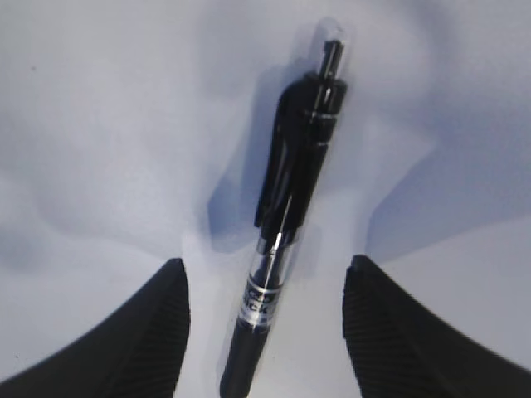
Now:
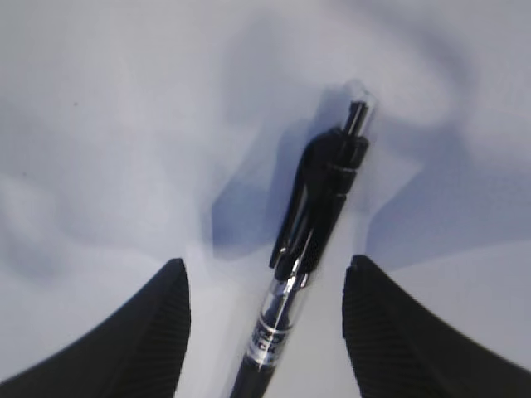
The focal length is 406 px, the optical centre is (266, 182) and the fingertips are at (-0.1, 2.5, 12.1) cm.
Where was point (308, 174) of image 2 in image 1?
[285, 125]
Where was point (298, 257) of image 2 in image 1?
[283, 212]
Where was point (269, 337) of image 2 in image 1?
[259, 297]
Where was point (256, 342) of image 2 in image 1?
[247, 303]
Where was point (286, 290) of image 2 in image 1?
[273, 248]
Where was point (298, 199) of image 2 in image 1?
[278, 153]
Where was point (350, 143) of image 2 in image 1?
[327, 86]
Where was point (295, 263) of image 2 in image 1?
[280, 218]
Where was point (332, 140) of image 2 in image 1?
[307, 85]
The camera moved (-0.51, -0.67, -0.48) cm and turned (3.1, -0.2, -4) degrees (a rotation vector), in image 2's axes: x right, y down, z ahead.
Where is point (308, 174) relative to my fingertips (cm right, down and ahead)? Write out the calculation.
In image 1: (285, 125)
Lens distortion: small
Corrected for the turn = (285, 125) rotated by (-3.1, 0.2, 4) degrees = (289, 149)
Shift in y = 149 - 174 = -25 px
Pixels from centre = 149 - 182 = -33 px
Depth = (focal length × move down - pixels from centre × move ahead) / shift = (406 × (-0.67) - (-33) × (-0.48)) / (-25) = (-272.02 - 15.84) / (-25) = -287.86 / (-25) = 11.5 cm
Right of the camera = (x - centre x) × depth / focal length = (308 - 266) × 11.5 / 406 = 1.2 cm
Down from the camera = (y - centre y) × depth / focal length = (174 - 182) × 11.5 / 406 = -0.2 cm
Offset = (right, down, depth) - fingertips = (1.2, -0.2, 11.5) - (-0.1, 2.5, 12.1) = (1.3, -2.7, -0.6) cm
Between the fingers? no
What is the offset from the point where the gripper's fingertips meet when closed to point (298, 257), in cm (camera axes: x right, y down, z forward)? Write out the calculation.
In image 1: (283, 212)
Lens distortion: small
Corrected for the turn = (283, 212) rotated by (-3.1, 0.2, 4) degrees = (282, 235)
Shift in y = 235 - 257 = -22 px
Pixels from centre = 235 - 182 = 53 px
Depth = (focal length × move down - pixels from centre × move ahead) / shift = (406 × (-0.67) - 53 × (-0.48)) / (-22) = (-272.02 - (-25.44)) / (-22) = -246.58 / (-22) = 11.2 cm
Right of the camera = (x - centre x) × depth / focal length = (298 - 266) × 11.2 / 406 = 0.9 cm
Down from the camera = (y - centre y) × depth / focal length = (257 - 182) × 11.2 / 406 = 2.1 cm
Offset = (right, down, depth) - fingertips = (0.9, 2.1, 11.2) - (-0.1, 2.5, 12.1) = (1.0, -0.4, -0.9) cm
Between the fingers? yes
